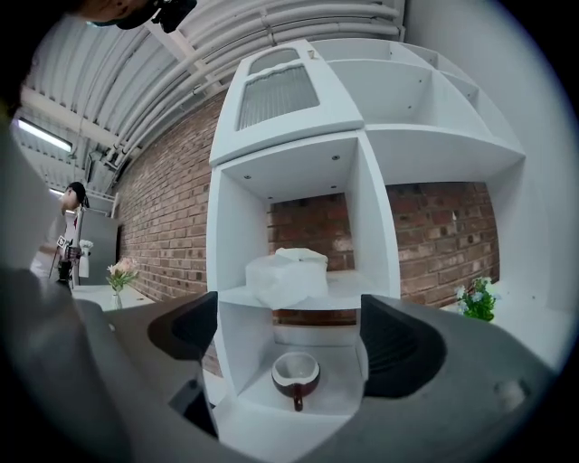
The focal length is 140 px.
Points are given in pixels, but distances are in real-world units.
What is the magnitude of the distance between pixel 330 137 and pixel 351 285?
0.24 m

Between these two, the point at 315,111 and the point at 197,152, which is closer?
the point at 315,111

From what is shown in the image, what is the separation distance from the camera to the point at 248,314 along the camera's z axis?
269 millimetres

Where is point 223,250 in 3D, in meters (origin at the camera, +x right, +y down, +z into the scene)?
(-0.114, 0.039, 0.232)

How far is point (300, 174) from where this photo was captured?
28.4cm

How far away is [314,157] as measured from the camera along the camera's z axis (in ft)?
0.75

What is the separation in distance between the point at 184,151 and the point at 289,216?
1000 mm

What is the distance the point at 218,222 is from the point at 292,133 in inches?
7.75

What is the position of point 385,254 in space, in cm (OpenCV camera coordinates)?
(12.3, 3.2, 14.8)

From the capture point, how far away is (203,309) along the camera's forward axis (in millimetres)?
60

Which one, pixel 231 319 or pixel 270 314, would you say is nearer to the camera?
pixel 231 319

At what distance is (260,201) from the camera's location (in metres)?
0.39

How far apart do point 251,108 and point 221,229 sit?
27.3 cm

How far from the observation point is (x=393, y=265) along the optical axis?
0.457 feet

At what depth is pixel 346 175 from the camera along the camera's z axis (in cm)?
28.9

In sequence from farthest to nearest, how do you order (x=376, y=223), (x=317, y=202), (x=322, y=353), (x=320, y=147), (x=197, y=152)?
(x=197, y=152), (x=317, y=202), (x=322, y=353), (x=320, y=147), (x=376, y=223)

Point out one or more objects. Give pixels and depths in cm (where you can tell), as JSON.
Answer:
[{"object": "pack", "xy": [288, 277], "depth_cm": 16.8}, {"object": "brown-and-white cup", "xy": [296, 373]}]

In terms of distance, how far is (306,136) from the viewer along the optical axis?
0.20 meters
